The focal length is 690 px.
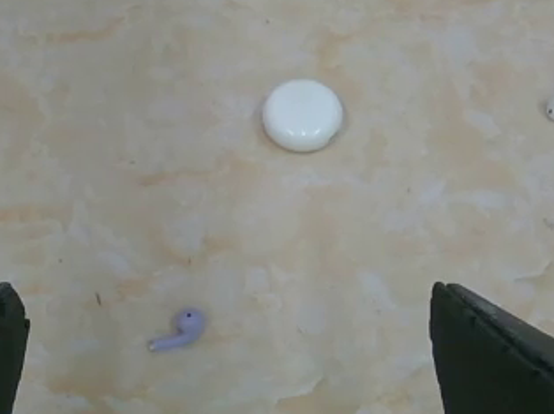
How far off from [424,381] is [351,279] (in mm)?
67

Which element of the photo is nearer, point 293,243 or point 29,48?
point 293,243

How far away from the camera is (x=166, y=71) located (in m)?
0.46

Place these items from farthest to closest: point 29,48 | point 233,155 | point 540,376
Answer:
1. point 29,48
2. point 233,155
3. point 540,376

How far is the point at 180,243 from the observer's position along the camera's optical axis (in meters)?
0.40

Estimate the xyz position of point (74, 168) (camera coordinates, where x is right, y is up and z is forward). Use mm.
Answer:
(-127, 24, 425)

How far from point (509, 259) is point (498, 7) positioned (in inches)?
7.70

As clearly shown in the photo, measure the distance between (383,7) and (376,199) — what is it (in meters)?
0.16

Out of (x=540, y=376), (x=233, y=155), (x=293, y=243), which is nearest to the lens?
(x=540, y=376)

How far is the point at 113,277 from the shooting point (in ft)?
1.28

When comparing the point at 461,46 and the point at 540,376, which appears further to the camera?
the point at 461,46

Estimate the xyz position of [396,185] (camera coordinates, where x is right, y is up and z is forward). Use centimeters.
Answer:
(7.1, 1.3, 42.3)

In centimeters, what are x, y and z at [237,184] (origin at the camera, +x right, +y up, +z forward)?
(-2.5, 1.4, 42.1)

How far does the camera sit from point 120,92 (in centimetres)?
45.3

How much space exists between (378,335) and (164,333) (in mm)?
116

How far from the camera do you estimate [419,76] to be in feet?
1.52

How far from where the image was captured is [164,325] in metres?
0.38

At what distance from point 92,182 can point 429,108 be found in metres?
0.22

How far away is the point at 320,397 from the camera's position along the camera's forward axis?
0.36 metres

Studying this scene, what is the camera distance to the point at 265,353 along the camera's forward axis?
1.216ft

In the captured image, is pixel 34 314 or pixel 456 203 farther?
pixel 456 203

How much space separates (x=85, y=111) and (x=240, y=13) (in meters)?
0.13

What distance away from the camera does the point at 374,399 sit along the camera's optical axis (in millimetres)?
361
